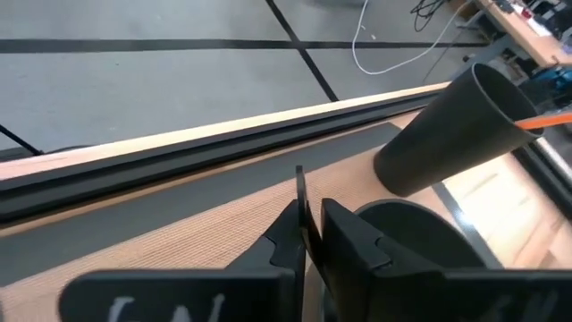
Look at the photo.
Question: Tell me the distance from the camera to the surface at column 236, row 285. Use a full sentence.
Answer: The z-distance from the camera to the surface at column 236, row 285 is 3.4 cm.

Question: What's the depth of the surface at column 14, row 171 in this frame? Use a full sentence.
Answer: In this image, the depth of the surface at column 14, row 171 is roughly 15.6 cm.

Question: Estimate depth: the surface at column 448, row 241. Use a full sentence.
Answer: The z-distance from the camera to the surface at column 448, row 241 is 20.6 cm.

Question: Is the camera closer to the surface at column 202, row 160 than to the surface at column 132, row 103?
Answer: Yep

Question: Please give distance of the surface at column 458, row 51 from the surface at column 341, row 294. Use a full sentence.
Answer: The direct distance between the surface at column 458, row 51 and the surface at column 341, row 294 works out to 376.8 cm.

